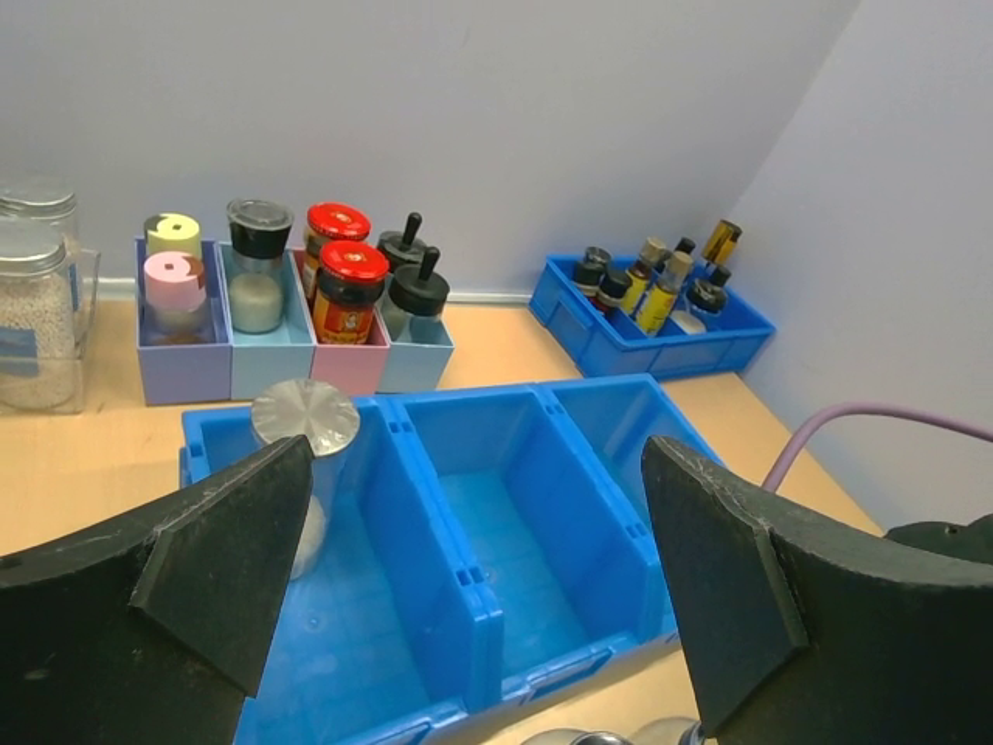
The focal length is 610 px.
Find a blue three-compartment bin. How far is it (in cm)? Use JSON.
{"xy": [508, 562], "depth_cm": 54.3}
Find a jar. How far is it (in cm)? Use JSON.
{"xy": [259, 224], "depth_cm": 57.4}
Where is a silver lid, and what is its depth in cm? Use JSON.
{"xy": [315, 410], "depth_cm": 39.2}
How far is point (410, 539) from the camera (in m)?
0.44
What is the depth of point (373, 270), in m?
0.57
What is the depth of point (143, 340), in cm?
51.6
